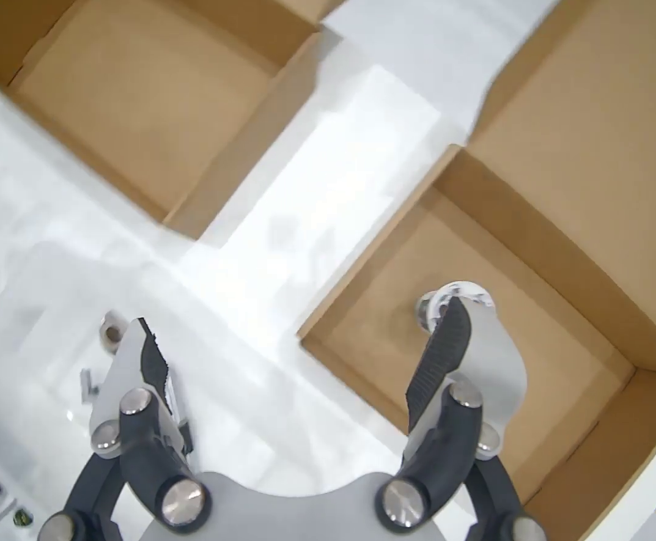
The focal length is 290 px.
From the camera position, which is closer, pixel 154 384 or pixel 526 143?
pixel 154 384

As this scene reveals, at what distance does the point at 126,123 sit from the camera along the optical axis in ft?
1.049

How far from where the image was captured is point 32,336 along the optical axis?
306mm

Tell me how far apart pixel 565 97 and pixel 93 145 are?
0.469 meters

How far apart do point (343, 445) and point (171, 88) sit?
44.7 cm

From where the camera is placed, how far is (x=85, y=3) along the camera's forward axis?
1.040 ft

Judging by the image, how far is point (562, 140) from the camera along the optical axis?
0.242m

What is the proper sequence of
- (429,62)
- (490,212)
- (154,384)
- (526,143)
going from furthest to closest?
(429,62) > (490,212) > (526,143) > (154,384)

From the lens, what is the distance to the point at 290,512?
5.4 cm

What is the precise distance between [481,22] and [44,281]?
628 millimetres

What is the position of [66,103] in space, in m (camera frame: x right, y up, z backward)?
(-0.309, 0.199, -0.315)

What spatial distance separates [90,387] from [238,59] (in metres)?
0.410

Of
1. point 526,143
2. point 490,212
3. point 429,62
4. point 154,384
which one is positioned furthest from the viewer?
point 429,62

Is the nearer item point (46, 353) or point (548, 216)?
point (548, 216)

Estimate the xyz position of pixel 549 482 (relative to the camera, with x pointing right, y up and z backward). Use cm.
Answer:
(23.5, -22.4, -29.9)

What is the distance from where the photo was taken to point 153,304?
0.317m

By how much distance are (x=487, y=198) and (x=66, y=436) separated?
1.700 ft

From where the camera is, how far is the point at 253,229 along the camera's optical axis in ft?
1.055

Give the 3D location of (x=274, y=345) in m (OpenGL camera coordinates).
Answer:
(-0.060, -0.084, -0.319)

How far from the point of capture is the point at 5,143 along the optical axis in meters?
0.313

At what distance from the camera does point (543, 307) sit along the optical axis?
12.60 inches

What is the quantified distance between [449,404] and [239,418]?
0.302m

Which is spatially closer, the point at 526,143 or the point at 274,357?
the point at 526,143
